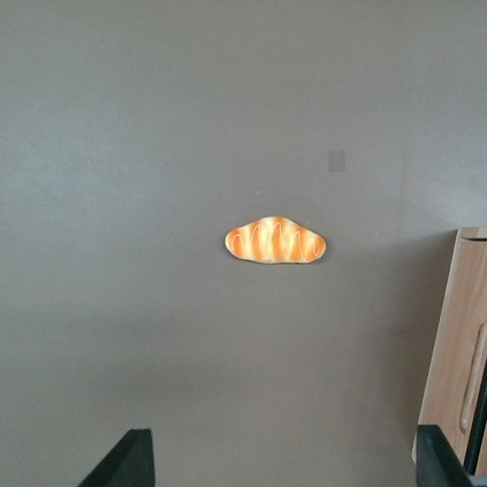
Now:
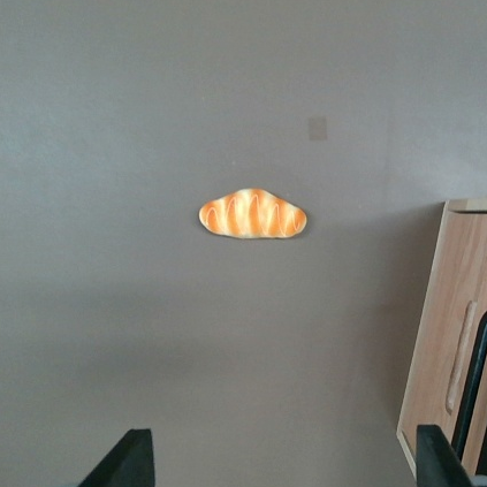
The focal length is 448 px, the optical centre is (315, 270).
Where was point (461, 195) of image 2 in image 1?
[473, 223]
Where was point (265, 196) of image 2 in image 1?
[287, 223]
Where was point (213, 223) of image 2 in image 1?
[238, 249]
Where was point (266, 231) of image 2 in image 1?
[287, 257]
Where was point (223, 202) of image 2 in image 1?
[248, 228]
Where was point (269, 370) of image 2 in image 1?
[288, 389]
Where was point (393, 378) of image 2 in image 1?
[408, 399]
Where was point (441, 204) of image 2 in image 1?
[454, 232]
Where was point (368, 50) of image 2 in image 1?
[385, 89]
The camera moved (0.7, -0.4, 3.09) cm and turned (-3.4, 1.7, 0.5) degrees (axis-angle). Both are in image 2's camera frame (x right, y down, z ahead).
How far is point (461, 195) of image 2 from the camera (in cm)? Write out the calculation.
Same point in image 1: (473, 223)
Lens distortion: small
With the camera's turn undone = (473, 223) rotated by (3.4, -1.7, -0.5) degrees = (459, 195)
Disparity in x = 459 - 461 = -2 px, too small to triangulate
Depth by eye ≈ 60.0 cm
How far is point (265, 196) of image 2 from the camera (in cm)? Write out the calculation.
Same point in image 1: (287, 223)
Lens distortion: small
With the camera's turn undone = (287, 223) rotated by (3.4, -1.7, -0.5) degrees = (273, 196)
Disparity in x = 273 - 265 = 8 px, too small to triangulate
Depth by eye ≈ 56.3 cm
